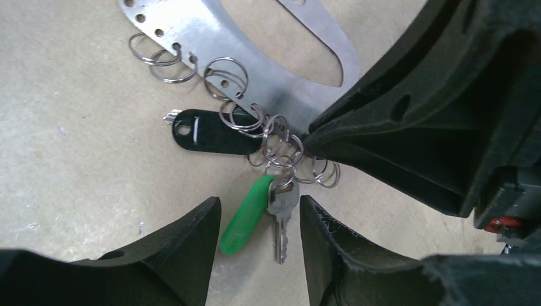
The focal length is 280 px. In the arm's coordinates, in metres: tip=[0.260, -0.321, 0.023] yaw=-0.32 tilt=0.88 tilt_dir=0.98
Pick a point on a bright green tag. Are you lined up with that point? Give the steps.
Bright green tag: pixel (245, 214)
Going straight down, the gripper lands at: (259, 201)
Error right in the picture ≈ -0.007 m
Error up in the picture ≈ -0.008 m
Picture right, in the arm's axes = (cos(yaw), sin(yaw)) = (cos(-0.32), sin(-0.32)) = (0.949, -0.315)
Picture up, in the arm's axes = (-sin(yaw), cos(yaw)) = (0.315, 0.949)
Move = error right × picture right + error up × picture up = -0.007 × (0.949, -0.315) + (-0.008) × (0.315, 0.949) = (-0.009, -0.005) m
New position = tip + move = (0.260, -0.321) + (-0.009, -0.005) = (0.251, -0.326) m
Distance to move = √((-0.009)² + (-0.005)²) = 0.010 m
Lined up (within 0.02 m)? 0.010 < 0.02, so yes
